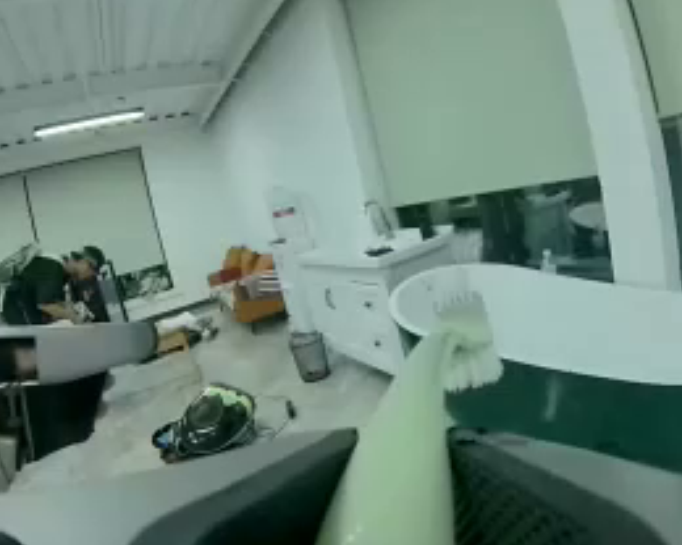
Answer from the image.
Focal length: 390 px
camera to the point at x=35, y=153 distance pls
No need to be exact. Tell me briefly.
Depth: 4.7 m.
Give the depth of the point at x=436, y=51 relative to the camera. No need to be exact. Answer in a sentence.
The point at x=436, y=51 sits about 1.8 m away.
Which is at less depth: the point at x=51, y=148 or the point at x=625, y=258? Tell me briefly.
The point at x=625, y=258, it seems.
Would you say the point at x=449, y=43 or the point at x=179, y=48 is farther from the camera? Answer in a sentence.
The point at x=179, y=48 lies farther out.
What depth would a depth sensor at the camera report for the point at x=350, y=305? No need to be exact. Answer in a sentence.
It's roughly 2.1 m from the lens.
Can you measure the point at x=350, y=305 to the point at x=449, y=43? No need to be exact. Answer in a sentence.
I'd say 1.5 m.
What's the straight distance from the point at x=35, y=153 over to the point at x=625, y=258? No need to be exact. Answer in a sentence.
I get 6.5 m.
